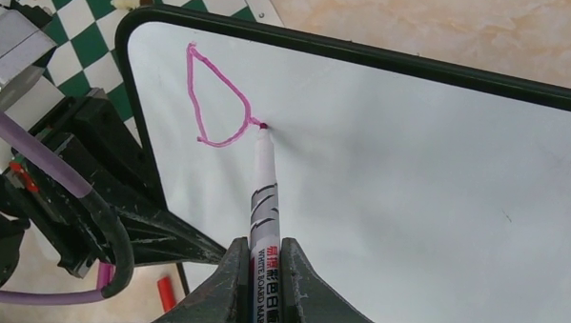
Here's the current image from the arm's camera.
Q1. Which one's nearer, the white whiteboard marker at <264, 196> or the spot at <191, 136>?
1) the white whiteboard marker at <264, 196> 2) the spot at <191, 136>
A1. 1) the white whiteboard marker at <264, 196>

Q2. From this vantage point, how far off is the spot at <417, 197>?
1) 18 cm 2) 5 cm 3) 9 cm
A2. 1) 18 cm

Q3. From where the camera stands, is the spot at <564, 297> or the spot at <355, 300> closer?
1) the spot at <564, 297> 2) the spot at <355, 300>
A3. 1) the spot at <564, 297>

Q4. Find the distance between the spot at <201, 299> and the camera.
1) 15 cm 2) 8 cm
A4. 2) 8 cm

